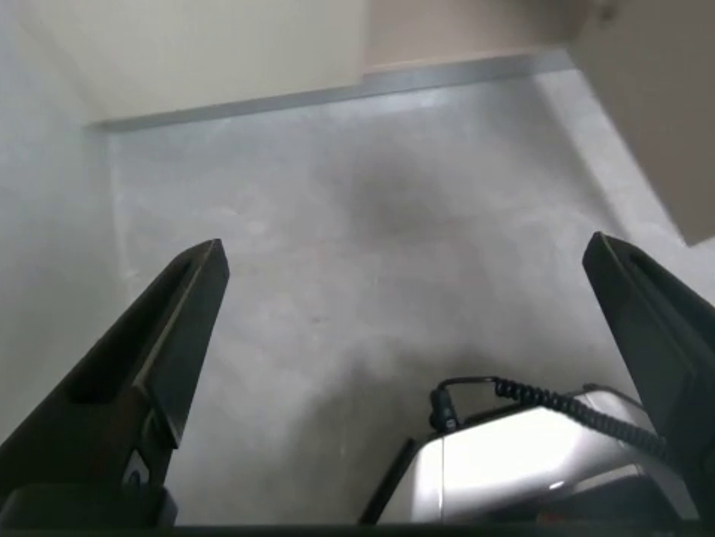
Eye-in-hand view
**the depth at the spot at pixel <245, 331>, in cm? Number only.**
76

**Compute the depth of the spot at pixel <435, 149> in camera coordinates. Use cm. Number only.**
85

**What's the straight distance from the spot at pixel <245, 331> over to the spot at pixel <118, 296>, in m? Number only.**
0.19

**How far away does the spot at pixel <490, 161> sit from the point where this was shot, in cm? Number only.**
85

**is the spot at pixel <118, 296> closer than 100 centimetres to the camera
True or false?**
True.

